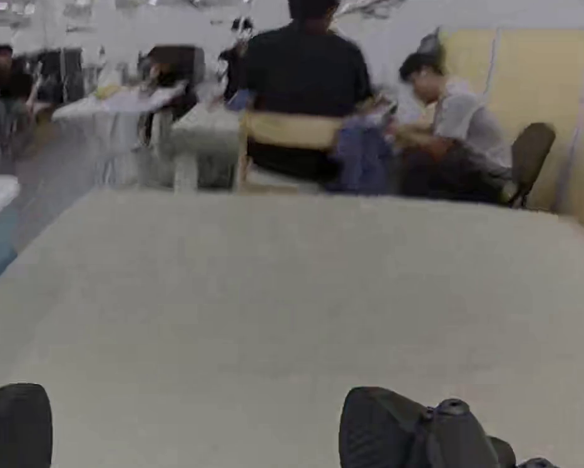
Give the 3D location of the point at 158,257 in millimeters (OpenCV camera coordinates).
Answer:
(-288, 52, 735)

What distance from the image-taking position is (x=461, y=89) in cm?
154.0

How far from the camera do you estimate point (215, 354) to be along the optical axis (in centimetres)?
52.3

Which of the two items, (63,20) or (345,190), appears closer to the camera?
(345,190)

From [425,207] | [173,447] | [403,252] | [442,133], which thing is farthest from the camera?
[442,133]

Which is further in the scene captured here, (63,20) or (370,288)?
(63,20)

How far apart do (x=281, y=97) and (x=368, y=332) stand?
96.4cm

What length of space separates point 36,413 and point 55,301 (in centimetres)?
59.9

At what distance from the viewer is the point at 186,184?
86.44 inches

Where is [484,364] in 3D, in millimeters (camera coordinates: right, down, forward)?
(353, 225, 563)

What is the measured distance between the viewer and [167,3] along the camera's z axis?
583.6 centimetres

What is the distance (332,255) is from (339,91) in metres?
0.730

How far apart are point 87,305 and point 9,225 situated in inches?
11.32

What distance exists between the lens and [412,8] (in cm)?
329.6

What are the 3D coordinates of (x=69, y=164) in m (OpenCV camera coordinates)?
(-2.049, -0.665, 2.828)

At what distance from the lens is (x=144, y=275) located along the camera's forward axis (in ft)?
2.190

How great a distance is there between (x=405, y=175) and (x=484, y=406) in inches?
54.36

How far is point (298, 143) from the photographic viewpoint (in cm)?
117.7

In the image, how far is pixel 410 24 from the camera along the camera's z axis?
3346mm

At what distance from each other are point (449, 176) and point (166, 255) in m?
1.381

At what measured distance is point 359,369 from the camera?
1.766 ft

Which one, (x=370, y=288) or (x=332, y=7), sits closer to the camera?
(x=370, y=288)

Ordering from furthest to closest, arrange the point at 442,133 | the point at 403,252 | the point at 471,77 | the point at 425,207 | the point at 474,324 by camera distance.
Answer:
the point at 471,77
the point at 442,133
the point at 425,207
the point at 403,252
the point at 474,324
